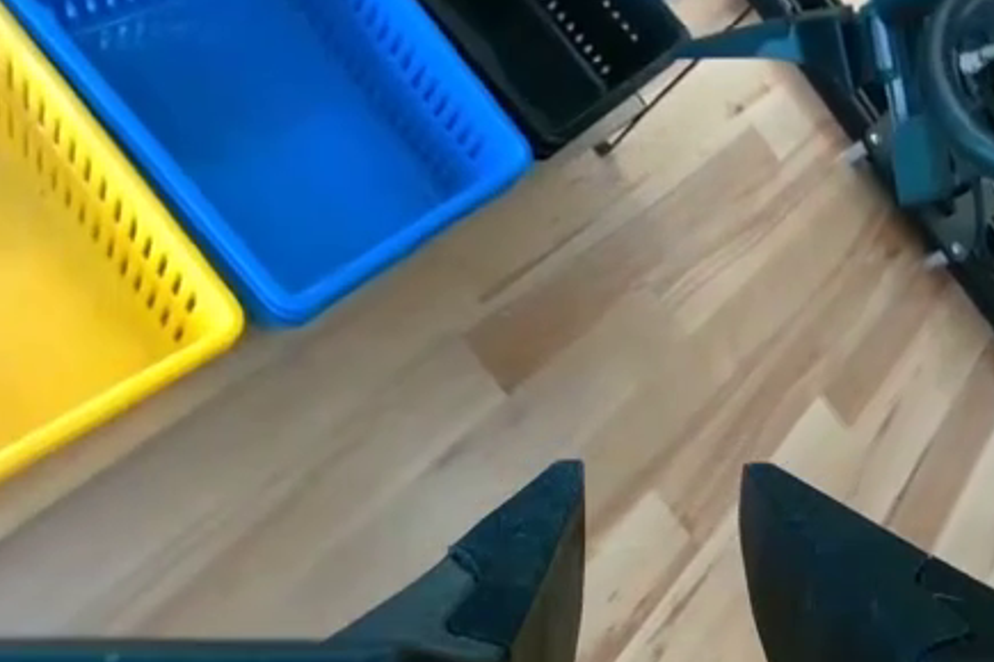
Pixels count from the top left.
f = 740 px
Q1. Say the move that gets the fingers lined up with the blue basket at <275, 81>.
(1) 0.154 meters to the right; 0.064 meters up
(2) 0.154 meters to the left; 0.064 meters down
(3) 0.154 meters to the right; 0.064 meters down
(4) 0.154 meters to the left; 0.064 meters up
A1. (4)

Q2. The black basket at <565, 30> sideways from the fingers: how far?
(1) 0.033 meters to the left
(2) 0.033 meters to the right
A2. (1)

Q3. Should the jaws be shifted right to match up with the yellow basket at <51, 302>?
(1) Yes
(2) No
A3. (2)

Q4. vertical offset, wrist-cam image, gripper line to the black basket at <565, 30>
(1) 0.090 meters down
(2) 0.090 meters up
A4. (2)

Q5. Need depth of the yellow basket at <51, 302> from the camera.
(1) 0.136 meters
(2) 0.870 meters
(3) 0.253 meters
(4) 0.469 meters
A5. (3)

